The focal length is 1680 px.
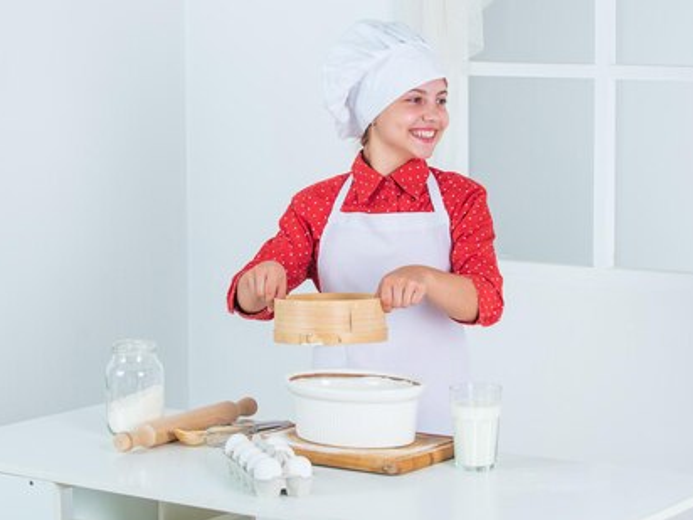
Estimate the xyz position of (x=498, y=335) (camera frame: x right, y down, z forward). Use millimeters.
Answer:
(419, 208, 4600)

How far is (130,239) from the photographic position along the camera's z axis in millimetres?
4966

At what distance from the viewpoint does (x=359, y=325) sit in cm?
291

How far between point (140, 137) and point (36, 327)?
688 mm

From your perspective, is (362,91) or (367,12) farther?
(367,12)

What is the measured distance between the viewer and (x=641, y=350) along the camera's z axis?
14.1 ft

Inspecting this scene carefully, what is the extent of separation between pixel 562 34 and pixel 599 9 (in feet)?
7.15

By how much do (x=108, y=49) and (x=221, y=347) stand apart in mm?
977

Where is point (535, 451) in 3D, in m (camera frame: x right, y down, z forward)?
(0.51, 0.52, 4.54)

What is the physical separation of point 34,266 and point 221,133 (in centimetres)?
78

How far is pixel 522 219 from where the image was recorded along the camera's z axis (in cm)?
674

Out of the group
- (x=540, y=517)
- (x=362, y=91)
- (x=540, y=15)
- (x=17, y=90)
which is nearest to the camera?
(x=540, y=517)

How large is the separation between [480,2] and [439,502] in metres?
2.08

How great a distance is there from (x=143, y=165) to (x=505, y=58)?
1.95 meters

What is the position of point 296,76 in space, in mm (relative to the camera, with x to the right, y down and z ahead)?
(-145, -537, 4921)

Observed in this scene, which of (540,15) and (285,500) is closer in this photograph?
(285,500)

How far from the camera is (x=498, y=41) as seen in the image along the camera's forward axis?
21.2 feet

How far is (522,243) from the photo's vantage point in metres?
6.81

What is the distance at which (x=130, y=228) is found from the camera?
4962 mm

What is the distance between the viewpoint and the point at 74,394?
15.7 ft

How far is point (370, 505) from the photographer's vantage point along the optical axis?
2.65 meters

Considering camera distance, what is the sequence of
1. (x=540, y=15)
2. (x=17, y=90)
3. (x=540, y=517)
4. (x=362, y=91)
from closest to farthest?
1. (x=540, y=517)
2. (x=362, y=91)
3. (x=17, y=90)
4. (x=540, y=15)

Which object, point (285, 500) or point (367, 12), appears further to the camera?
point (367, 12)
